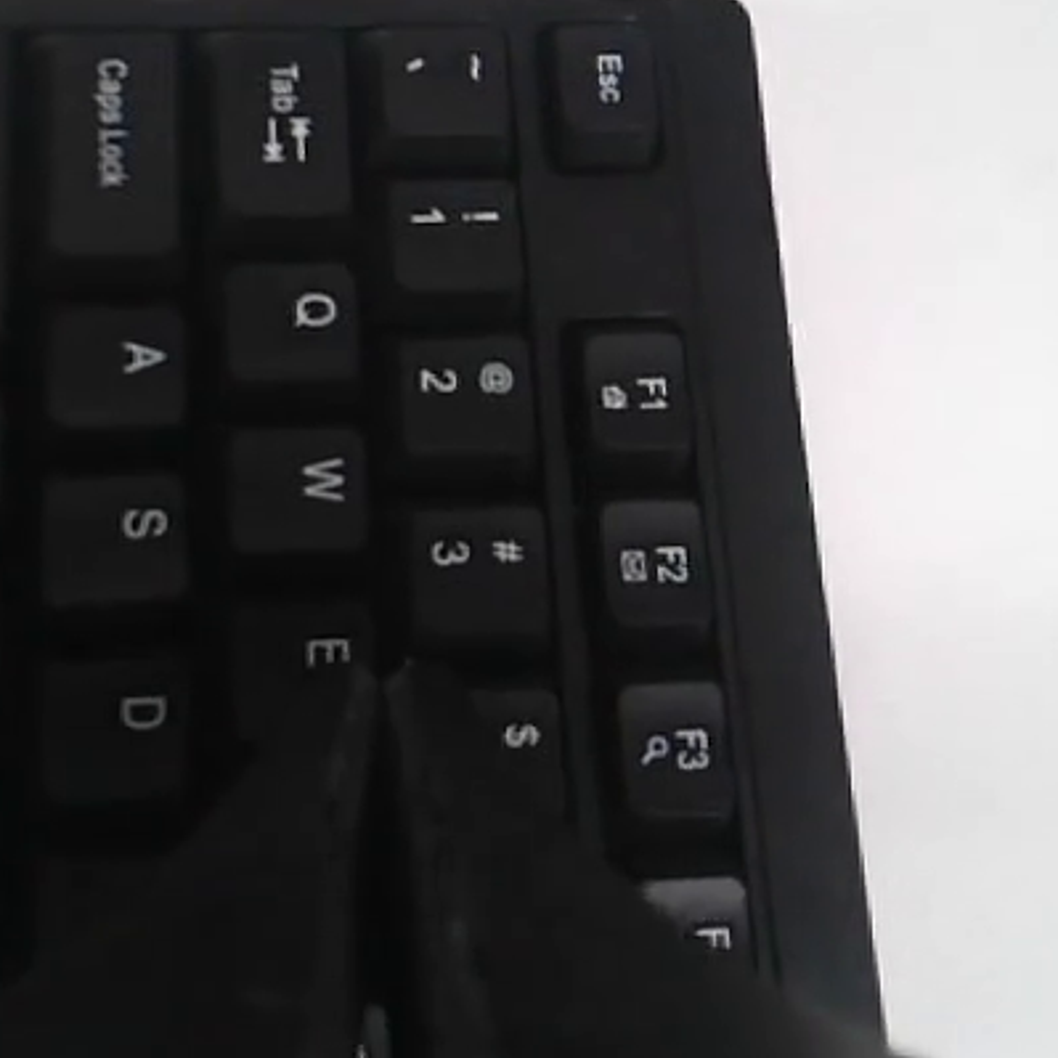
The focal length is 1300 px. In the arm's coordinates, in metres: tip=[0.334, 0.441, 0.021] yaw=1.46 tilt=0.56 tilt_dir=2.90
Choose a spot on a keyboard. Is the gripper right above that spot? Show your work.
Keyboard: at (128, 356)
Spot straight below the gripper: (365, 819)
Offset right in the image ~ -0.026 m
Offset up in the image ~ 0.047 m
Image right, in the arm's axes = (cos(yaw), sin(yaw)) = (cos(1.46), sin(1.46)) = (0.111, 0.994)
Image up, in the arm's axes = (-sin(yaw), cos(yaw)) = (-0.994, 0.111)
Move = offset right * image right + offset up * image up = -0.026 * (0.111, 0.994) + 0.047 * (-0.994, 0.111) = (-0.050, -0.021) m
Target = tip + move = (0.334, 0.441) + (-0.050, -0.021) = (0.284, 0.420) m
Length of the move = sqrt((-0.050)**2 + (-0.021)**2) = 0.054 m
Lined up (within 0.02 m)? 0.054 >= 0.02, so no
